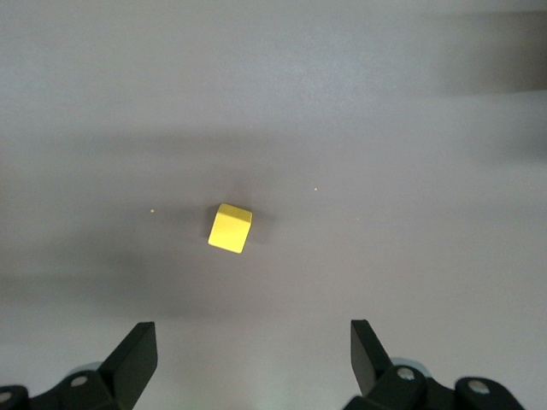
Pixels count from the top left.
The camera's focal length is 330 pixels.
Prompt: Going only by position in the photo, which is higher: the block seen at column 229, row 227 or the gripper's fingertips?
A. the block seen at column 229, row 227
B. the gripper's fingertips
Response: A. the block seen at column 229, row 227

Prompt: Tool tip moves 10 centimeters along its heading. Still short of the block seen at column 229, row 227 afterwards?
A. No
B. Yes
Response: B. Yes

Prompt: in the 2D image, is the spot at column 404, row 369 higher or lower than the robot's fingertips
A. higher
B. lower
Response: B. lower

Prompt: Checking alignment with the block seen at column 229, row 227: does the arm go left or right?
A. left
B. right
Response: A. left

